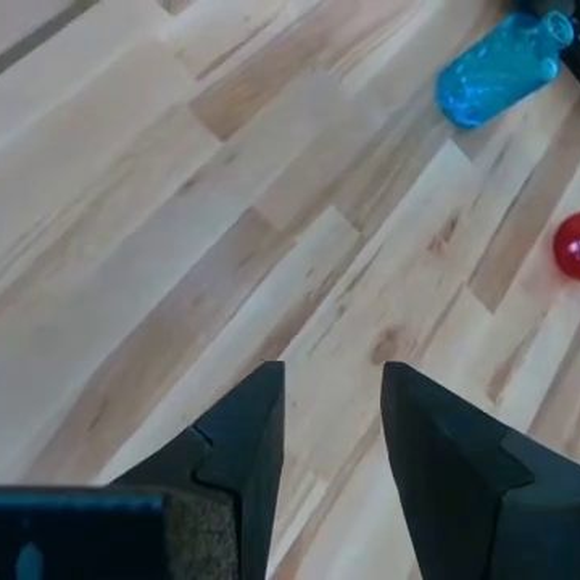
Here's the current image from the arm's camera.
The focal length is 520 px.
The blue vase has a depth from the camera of 42 centimeters.
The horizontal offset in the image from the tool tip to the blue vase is 16 centimeters right.
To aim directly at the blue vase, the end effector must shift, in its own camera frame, up.
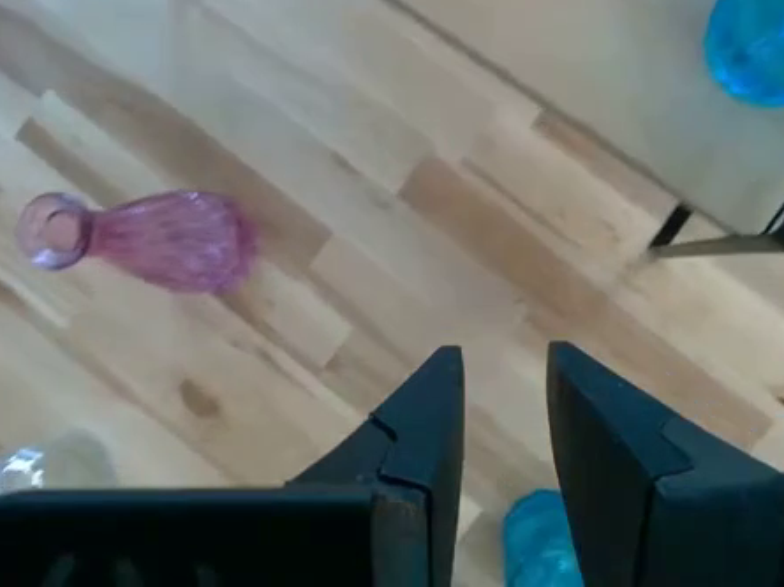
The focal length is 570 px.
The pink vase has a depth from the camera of 32 centimeters.
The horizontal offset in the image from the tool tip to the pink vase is 17 centimeters left.
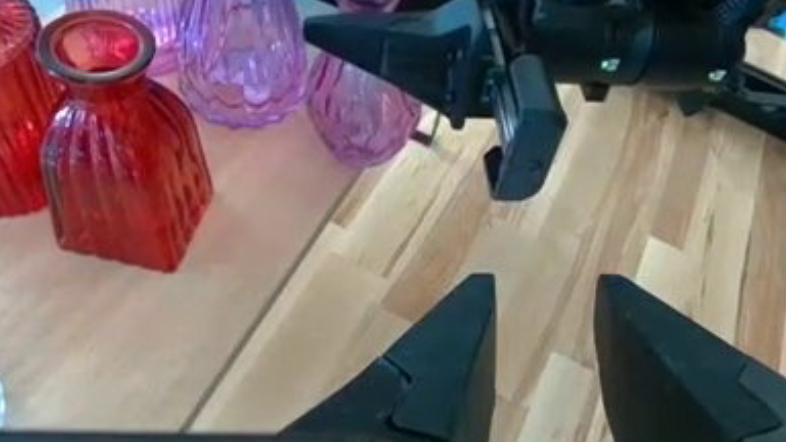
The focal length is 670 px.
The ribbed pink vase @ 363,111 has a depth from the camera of 34 centimeters.
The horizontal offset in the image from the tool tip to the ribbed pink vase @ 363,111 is 8 centimeters left.
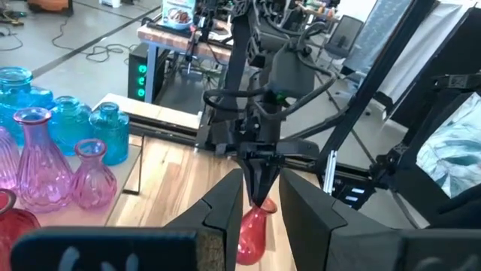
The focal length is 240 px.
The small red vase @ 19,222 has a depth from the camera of 25 centimeters.
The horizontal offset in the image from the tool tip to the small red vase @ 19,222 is 25 centimeters left.
